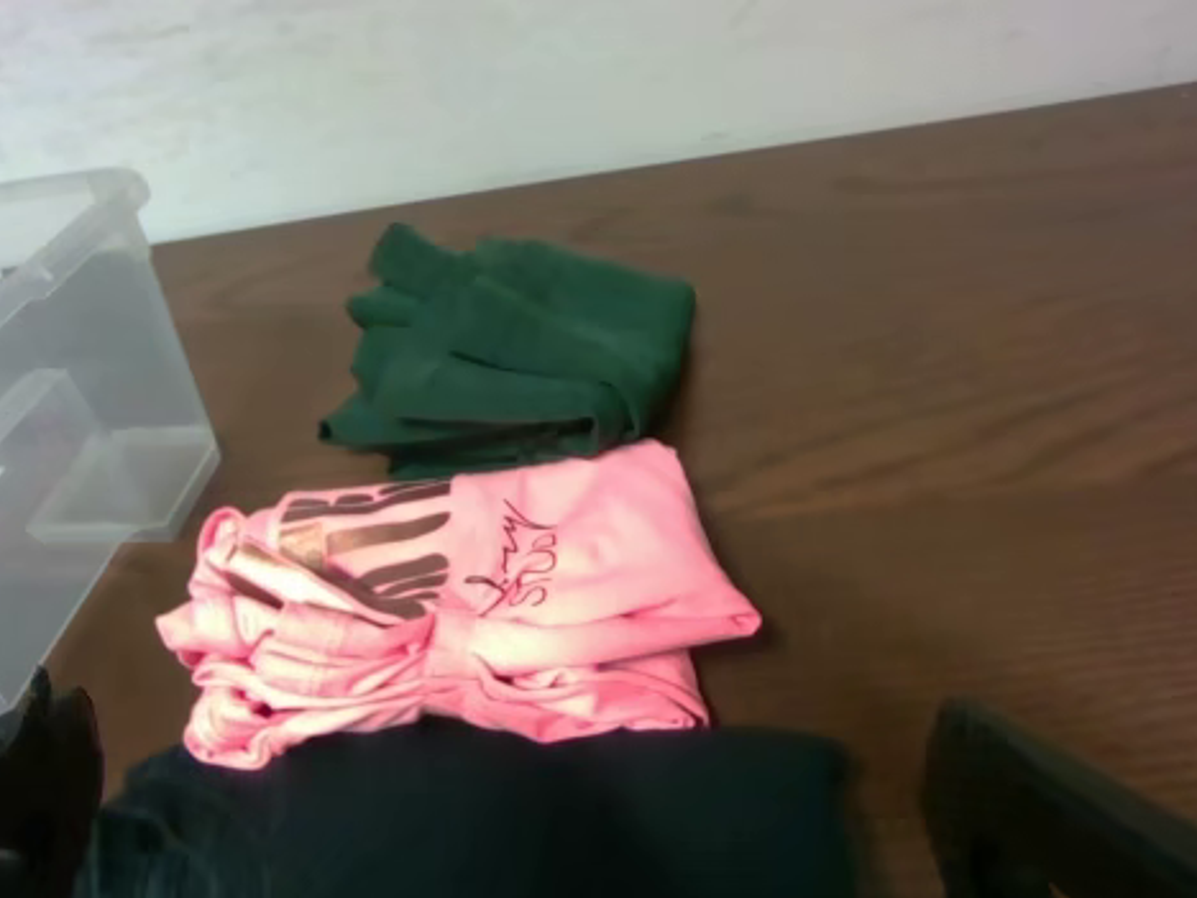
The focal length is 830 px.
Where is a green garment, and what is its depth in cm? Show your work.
Pixel: (525, 336)
Edges: (363, 335), (664, 405)
Span in pixels = sqrt((664 - 363)^2 + (405 - 335)^2) = 309 px
Real span ≈ 13.1 cm
Depth = focal length * real span / span in pixels = 830 * 13.1 / 309 = 35.2 cm
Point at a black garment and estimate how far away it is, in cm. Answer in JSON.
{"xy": [428, 819], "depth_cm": 22.3}
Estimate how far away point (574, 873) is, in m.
0.21
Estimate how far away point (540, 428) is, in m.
0.31
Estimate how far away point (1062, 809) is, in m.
0.07
